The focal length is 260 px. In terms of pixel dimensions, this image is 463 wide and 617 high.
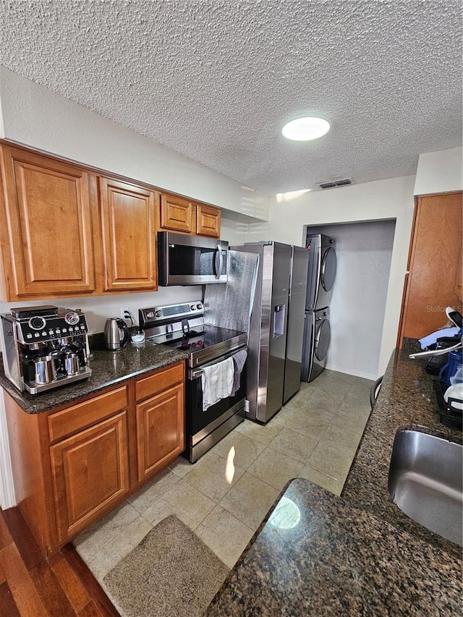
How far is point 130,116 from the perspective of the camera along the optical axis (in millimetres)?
1649

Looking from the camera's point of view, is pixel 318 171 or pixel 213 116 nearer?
pixel 213 116

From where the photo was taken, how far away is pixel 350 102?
1.47m

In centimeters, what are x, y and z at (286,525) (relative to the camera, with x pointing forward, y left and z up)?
(58, -12, -48)

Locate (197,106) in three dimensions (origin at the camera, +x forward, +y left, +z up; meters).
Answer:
(1.54, 0.20, 1.19)

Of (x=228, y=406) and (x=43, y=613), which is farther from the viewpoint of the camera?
(x=228, y=406)

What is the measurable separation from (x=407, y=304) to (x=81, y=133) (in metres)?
2.72

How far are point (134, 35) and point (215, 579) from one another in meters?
2.54

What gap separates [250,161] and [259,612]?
2578mm

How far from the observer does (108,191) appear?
1.74 metres

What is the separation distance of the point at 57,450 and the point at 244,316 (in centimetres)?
171

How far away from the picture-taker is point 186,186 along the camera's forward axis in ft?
7.30

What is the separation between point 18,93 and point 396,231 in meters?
3.09

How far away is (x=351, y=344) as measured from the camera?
3.80 m

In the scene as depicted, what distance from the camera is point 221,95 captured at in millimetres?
1433

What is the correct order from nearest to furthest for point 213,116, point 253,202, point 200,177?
point 213,116 < point 200,177 < point 253,202

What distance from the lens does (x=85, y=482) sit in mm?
1444

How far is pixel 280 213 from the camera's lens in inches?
134

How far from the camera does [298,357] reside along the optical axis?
3125 millimetres

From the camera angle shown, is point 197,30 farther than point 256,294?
No

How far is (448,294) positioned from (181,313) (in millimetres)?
2300

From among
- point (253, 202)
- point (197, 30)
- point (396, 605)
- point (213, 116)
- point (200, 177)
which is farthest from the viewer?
point (253, 202)

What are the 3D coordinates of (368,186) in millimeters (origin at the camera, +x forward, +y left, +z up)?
(2785, -1459, 1293)
